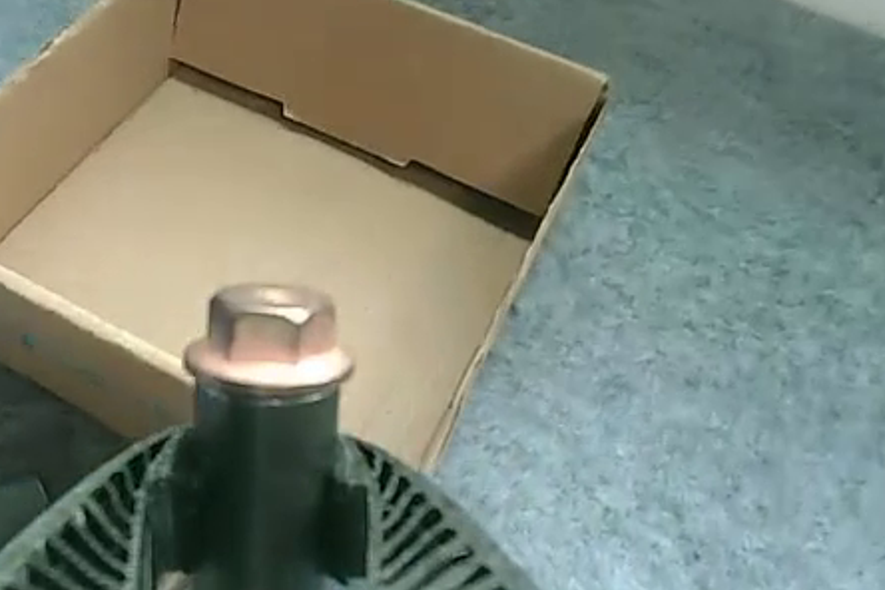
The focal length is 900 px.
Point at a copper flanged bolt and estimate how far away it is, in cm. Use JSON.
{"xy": [268, 341], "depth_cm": 10.8}
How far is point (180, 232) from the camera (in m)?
0.295
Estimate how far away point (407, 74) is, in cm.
29.4
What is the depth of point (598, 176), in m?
0.322
